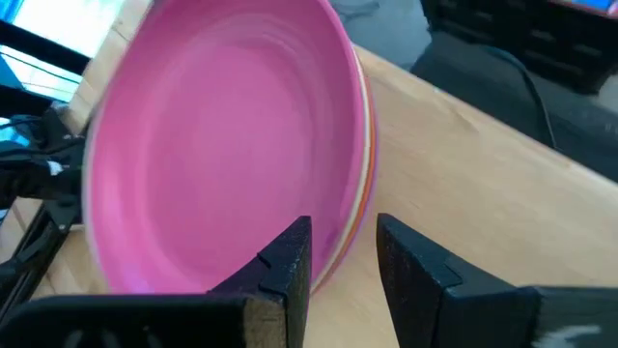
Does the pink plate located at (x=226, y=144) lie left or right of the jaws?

Left, no doubt.

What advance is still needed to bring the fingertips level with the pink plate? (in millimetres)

Estimated 117mm.

